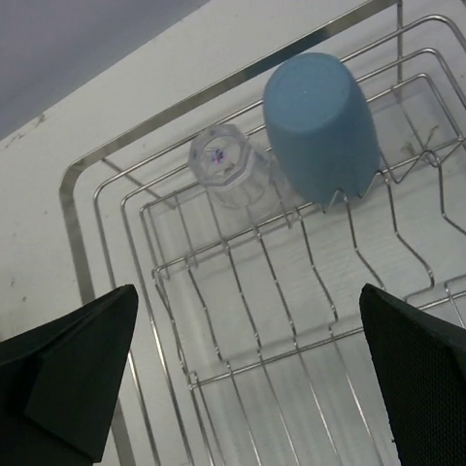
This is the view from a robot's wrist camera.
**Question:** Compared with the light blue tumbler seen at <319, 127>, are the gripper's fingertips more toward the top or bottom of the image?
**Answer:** The gripper's fingertips are nearer the bottom of the image than the light blue tumbler seen at <319, 127>.

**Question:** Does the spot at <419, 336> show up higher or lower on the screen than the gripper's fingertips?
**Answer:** In the picture, the spot at <419, 336> appears lower than the gripper's fingertips.

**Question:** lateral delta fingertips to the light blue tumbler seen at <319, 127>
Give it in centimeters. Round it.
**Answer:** 4 cm right to line up with the light blue tumbler seen at <319, 127>.

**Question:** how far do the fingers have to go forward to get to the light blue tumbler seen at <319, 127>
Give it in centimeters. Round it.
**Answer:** The light blue tumbler seen at <319, 127> is 11 cm ahead.

